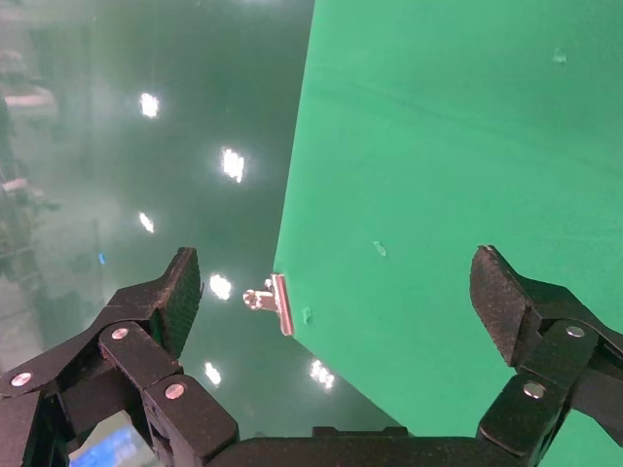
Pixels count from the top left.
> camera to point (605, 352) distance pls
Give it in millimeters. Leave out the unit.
105
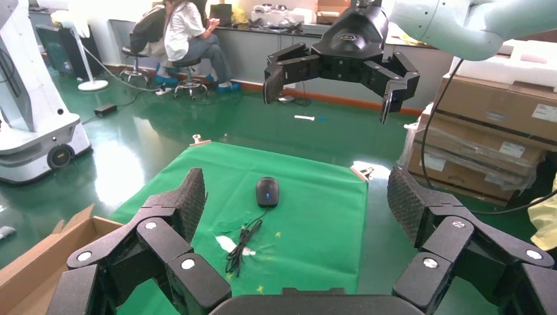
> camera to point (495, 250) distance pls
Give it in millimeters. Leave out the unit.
96
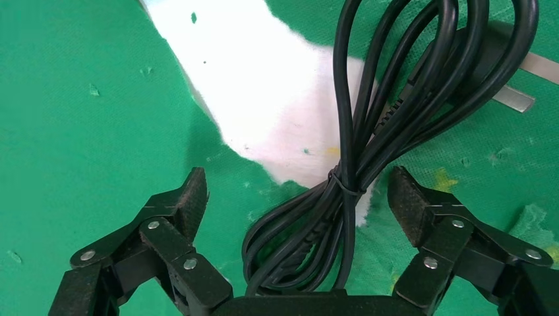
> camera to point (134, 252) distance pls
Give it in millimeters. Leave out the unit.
99
